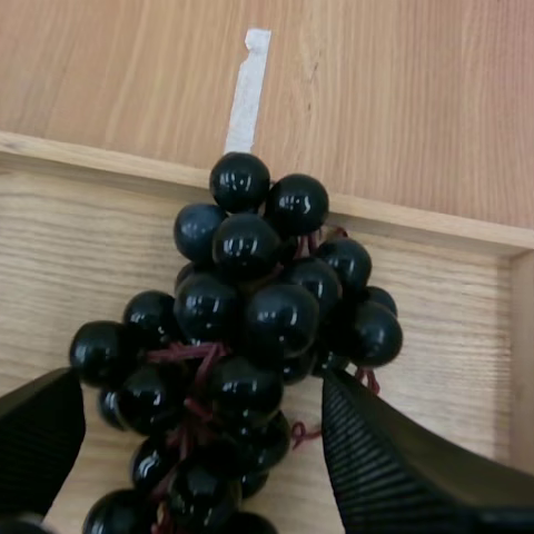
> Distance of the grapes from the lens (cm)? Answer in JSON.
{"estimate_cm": 11.5}
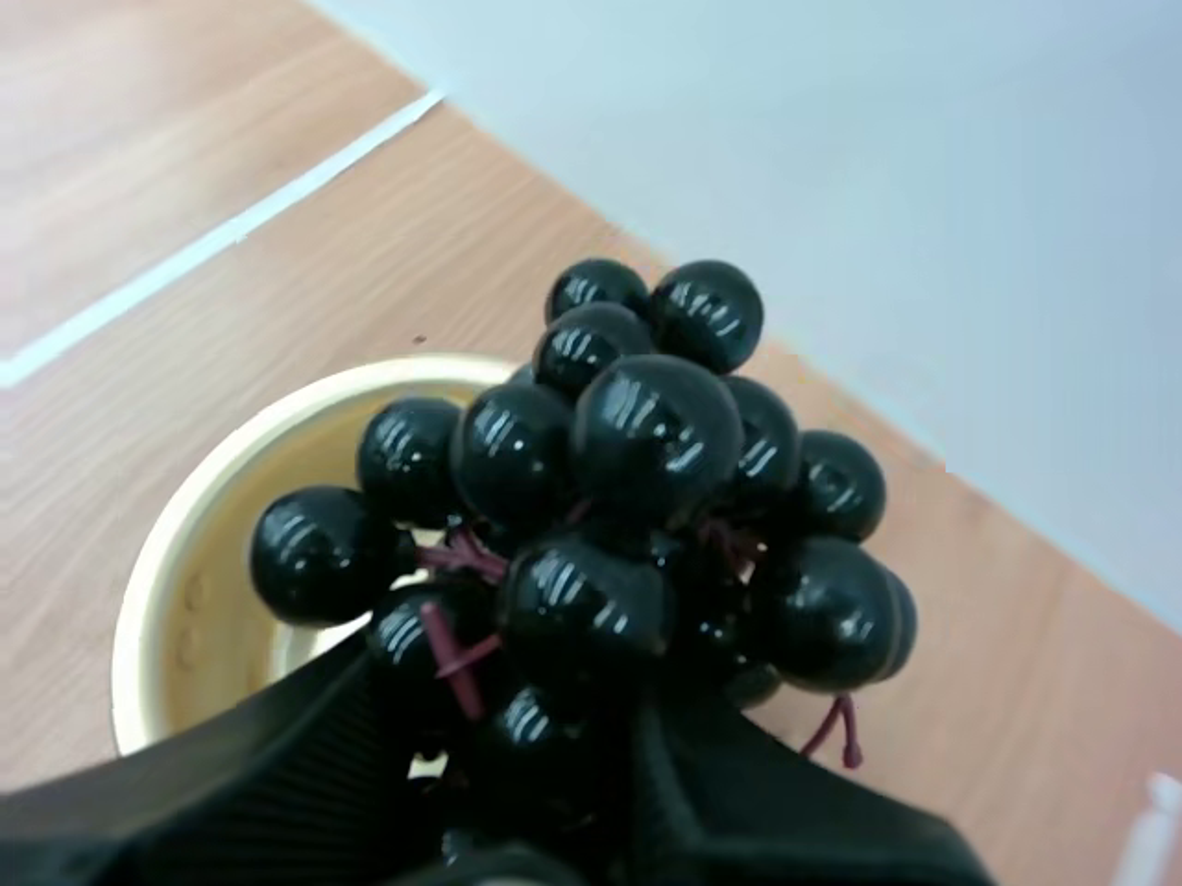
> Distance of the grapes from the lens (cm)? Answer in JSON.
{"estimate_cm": 9.2}
